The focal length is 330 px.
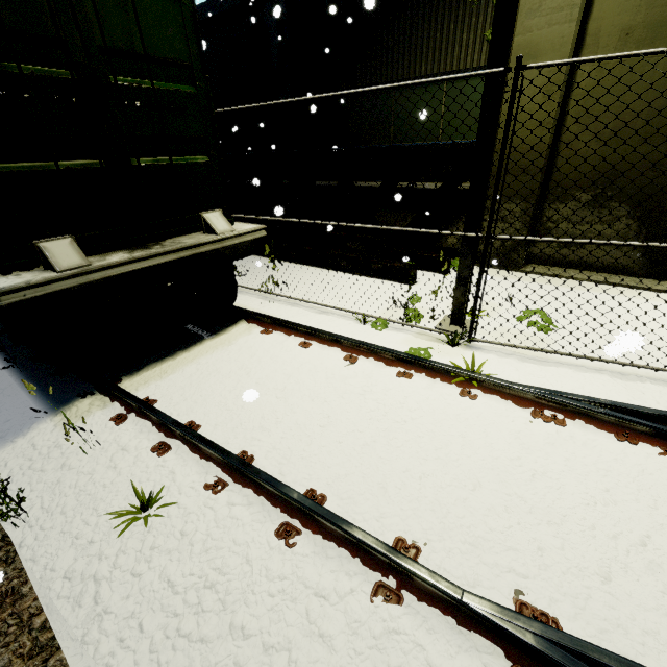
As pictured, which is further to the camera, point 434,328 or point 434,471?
point 434,328

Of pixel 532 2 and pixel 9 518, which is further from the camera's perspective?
pixel 532 2

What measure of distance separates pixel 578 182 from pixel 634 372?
4.37 meters

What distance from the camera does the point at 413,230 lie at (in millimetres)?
4387

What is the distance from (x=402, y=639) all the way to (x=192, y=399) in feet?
8.98

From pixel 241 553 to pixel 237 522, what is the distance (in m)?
0.22

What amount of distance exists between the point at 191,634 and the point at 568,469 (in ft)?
9.29

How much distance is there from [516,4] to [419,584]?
5182mm

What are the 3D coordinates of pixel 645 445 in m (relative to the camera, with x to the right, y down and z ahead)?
(2.59, 0.93, 2.77)

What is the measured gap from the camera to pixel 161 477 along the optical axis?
2.69 m

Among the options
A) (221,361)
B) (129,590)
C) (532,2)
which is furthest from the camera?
(532,2)

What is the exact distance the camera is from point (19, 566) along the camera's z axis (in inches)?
90.4

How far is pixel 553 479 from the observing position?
8.38 ft

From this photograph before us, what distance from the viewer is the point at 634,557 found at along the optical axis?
2072 mm

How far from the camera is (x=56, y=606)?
81.1 inches

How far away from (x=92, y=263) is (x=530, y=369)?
4.78m

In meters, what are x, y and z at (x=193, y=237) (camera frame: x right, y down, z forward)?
(-1.72, -1.18, 4.09)

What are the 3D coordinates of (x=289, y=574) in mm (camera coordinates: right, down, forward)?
(-270, 1471, 2033)

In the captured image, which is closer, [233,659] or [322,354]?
[233,659]

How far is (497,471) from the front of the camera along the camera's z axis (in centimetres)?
266

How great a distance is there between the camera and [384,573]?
2004mm

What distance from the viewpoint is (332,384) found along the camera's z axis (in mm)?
3729

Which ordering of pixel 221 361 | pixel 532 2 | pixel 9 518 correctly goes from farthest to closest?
pixel 532 2 → pixel 221 361 → pixel 9 518
